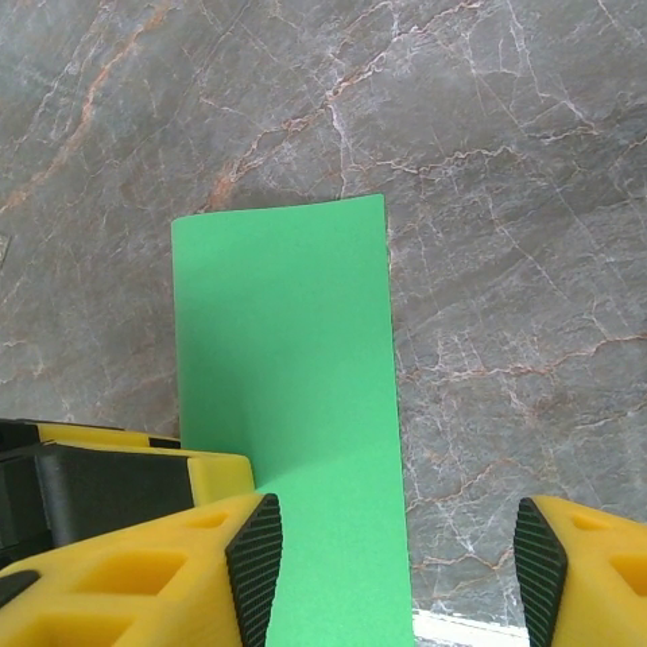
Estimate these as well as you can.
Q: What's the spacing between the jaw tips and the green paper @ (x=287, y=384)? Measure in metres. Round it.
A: 0.11
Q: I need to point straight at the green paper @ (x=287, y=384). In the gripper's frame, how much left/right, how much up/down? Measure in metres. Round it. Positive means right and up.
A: [-0.04, -0.04]
